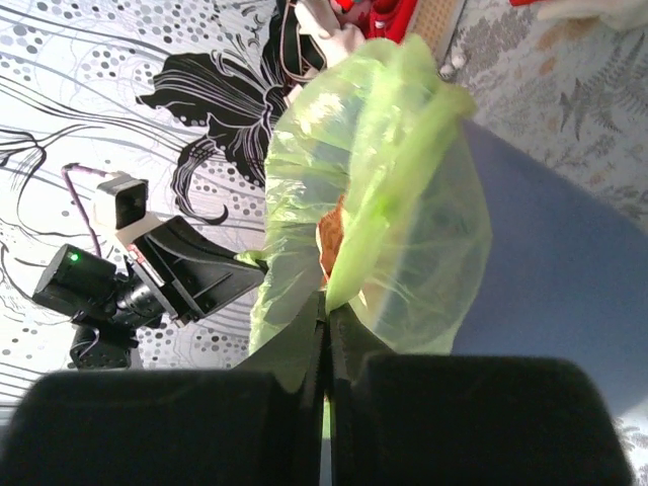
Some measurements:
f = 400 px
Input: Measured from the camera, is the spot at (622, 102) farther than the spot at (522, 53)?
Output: nope
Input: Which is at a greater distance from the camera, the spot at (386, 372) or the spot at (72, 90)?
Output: spot at (72, 90)
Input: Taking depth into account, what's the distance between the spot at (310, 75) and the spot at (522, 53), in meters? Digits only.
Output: 0.414
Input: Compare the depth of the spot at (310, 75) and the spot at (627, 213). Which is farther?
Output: spot at (310, 75)
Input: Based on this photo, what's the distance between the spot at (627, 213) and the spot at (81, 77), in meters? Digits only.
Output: 0.889
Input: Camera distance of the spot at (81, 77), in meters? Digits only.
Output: 0.741
